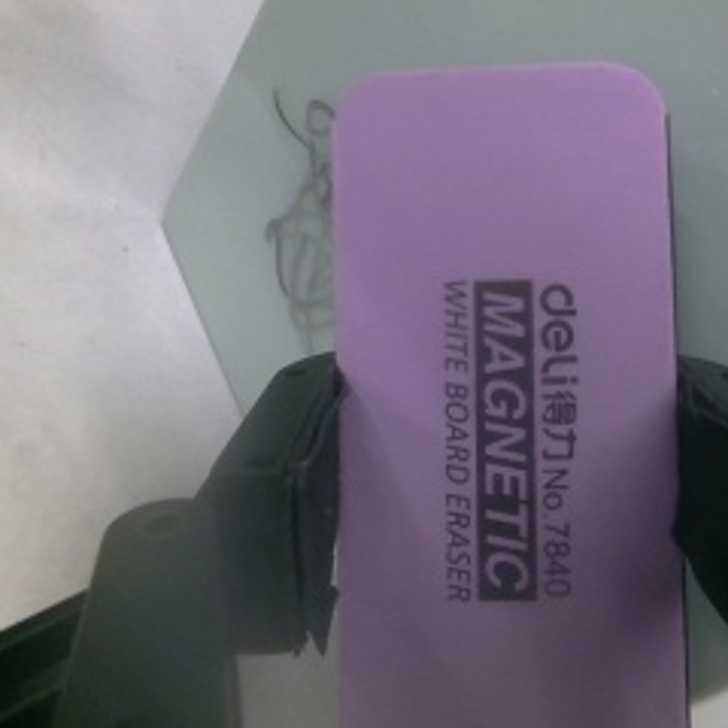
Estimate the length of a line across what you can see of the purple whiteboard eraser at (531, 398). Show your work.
Physical span ≈ 4.2 cm
Opposite edges: (342, 405), (676, 394)
Span in the image = √((676 − 342)² + (405 − 394)²) = 334 px
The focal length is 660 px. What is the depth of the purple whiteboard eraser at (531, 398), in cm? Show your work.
Depth = focal length × physical span ÷ span in the image = 660 × 4.2 ÷ 334 = 8.3 cm
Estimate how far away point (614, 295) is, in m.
0.083
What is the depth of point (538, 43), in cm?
13.3
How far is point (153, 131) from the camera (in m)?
0.275
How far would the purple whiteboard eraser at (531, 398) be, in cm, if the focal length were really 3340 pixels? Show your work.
Depth = focal length × physical span ÷ span in the image = 3340 × 4.2 ÷ 334 = 42.0 cm
